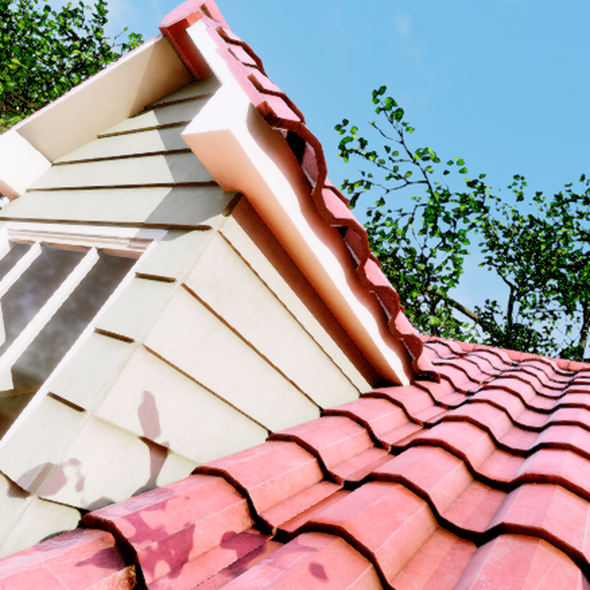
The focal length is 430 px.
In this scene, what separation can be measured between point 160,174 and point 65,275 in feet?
5.02

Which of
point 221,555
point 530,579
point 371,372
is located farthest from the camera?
point 371,372

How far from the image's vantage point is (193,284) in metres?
1.62

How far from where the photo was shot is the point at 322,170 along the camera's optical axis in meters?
1.70

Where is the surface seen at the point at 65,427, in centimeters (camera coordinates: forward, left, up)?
(140, 69, -40)

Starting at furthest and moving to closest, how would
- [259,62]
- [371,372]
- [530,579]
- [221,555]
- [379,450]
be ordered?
[371,372] > [259,62] > [379,450] > [221,555] > [530,579]

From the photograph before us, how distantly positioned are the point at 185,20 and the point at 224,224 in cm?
159

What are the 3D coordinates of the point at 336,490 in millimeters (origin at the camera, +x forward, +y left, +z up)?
(1738, -174, -793)

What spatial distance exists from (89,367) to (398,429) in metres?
1.57

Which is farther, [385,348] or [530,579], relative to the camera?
[385,348]

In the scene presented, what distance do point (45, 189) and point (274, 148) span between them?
1.93 metres

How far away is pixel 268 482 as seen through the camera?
1.62 m

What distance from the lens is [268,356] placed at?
1.98 meters

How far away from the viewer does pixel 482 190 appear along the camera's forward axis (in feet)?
48.8

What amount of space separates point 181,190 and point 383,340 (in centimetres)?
138

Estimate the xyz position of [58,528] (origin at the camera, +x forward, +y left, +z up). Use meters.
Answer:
(1.36, 0.69, -0.69)

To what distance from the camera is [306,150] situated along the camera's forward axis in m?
1.91

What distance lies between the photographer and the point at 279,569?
1.16m

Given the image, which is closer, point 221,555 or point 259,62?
point 221,555

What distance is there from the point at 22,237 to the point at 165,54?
139 centimetres

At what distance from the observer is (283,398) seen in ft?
6.95

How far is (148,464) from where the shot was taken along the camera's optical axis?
5.17 feet

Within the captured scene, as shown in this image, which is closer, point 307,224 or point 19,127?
point 307,224
